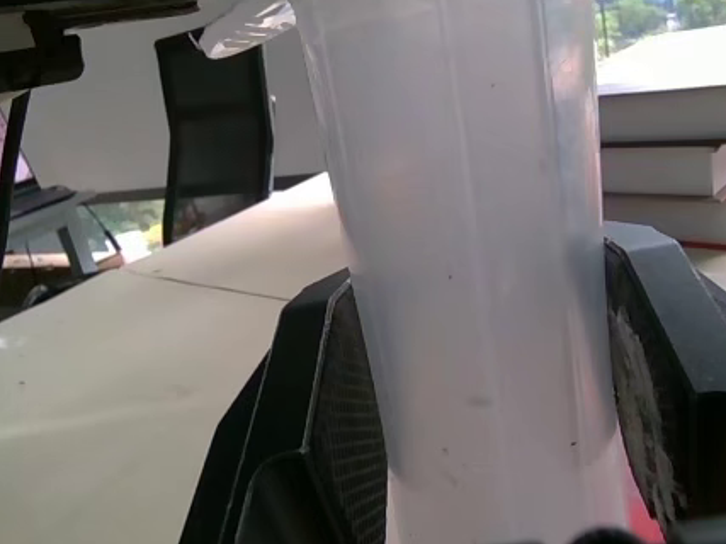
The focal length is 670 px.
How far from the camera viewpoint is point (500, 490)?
9.0 centimetres

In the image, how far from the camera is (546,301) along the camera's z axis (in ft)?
0.267

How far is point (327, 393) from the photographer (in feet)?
0.242

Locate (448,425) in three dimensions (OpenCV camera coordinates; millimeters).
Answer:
(11, 20, 88)

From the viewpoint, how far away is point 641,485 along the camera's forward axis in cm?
7.8

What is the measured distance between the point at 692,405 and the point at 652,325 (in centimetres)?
1.3

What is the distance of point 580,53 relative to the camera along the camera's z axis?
7.6 centimetres

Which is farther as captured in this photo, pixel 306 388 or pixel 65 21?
pixel 65 21

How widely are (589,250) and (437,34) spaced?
3.3cm

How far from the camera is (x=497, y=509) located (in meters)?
0.091

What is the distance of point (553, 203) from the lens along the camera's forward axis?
0.079 m

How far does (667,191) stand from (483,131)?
35.6cm

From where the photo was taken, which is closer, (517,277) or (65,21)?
(517,277)

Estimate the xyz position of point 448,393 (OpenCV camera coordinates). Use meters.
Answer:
(0.011, 0.015, 0.086)

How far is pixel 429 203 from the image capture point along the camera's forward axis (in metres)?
0.079

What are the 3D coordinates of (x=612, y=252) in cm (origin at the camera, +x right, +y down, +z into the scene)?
(3.2, -0.3, 8.5)

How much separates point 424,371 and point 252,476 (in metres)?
0.030

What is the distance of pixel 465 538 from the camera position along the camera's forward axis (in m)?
0.093

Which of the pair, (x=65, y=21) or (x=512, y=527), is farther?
(x=65, y=21)
